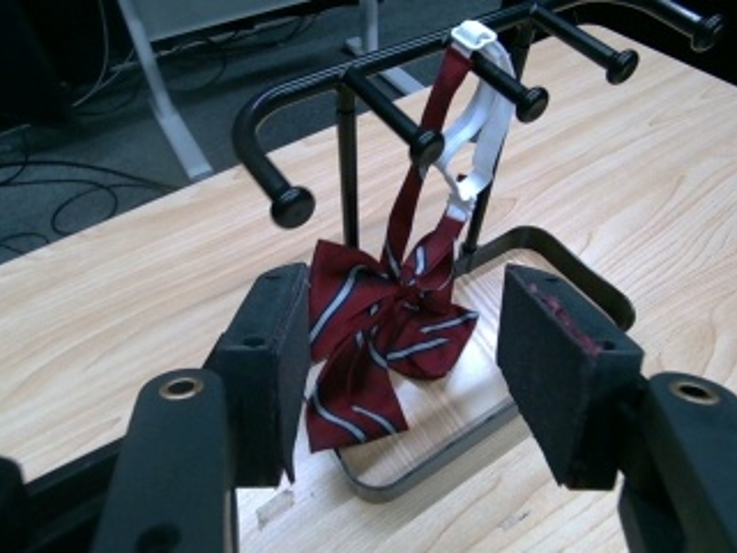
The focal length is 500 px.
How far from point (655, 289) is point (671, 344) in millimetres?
45

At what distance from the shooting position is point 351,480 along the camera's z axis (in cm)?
24.8

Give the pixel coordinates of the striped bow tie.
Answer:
(376,335)

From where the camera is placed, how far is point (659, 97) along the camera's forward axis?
0.49 m

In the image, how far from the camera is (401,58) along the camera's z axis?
0.19 metres

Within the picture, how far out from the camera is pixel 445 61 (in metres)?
0.18

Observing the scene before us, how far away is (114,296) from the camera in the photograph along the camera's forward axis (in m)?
0.35

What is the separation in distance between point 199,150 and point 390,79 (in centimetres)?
65.3

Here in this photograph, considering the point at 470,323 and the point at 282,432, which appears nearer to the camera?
the point at 282,432

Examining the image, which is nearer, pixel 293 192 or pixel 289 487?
pixel 293 192

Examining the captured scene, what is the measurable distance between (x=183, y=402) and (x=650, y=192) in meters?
0.44

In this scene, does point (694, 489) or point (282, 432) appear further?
point (282, 432)

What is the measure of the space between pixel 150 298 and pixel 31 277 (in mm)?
99

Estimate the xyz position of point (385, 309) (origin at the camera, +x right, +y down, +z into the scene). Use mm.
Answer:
(9, 18, 267)

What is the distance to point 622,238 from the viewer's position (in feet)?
1.24

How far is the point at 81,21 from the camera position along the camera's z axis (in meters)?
1.50

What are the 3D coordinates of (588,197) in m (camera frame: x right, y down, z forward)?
(0.178, -0.064, 0.407)

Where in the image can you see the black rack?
(353,93)

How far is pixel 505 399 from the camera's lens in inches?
11.43
